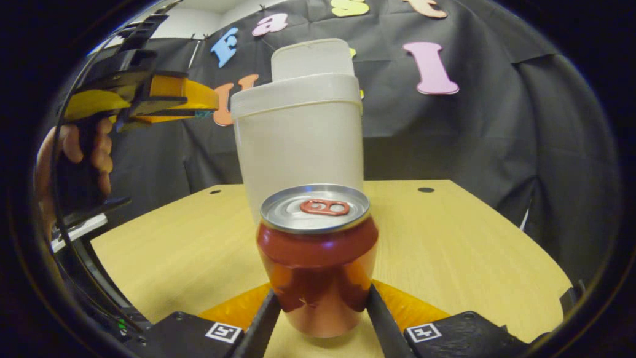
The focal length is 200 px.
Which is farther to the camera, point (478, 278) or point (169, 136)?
point (169, 136)

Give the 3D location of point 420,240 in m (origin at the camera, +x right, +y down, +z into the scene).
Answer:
(0.172, 0.115, 0.281)

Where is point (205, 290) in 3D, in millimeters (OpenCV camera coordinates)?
(-165, 173, 201)

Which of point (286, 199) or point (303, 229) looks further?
point (286, 199)

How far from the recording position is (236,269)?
0.26 metres

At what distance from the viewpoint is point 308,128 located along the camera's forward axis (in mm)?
249

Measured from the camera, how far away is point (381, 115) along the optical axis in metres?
0.65

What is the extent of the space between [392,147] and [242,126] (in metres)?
0.56

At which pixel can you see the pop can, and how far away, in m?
(318, 256), 0.075 m

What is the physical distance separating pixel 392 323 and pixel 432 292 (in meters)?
0.15

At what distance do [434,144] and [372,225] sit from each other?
67.4 cm

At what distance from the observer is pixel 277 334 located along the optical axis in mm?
131

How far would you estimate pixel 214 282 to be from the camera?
0.728 ft

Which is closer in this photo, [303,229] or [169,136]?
[303,229]

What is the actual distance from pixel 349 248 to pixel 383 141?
2.175 feet

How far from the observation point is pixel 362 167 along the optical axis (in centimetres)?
28.4

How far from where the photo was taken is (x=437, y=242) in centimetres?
26.2

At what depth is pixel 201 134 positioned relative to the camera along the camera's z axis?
37.74 inches
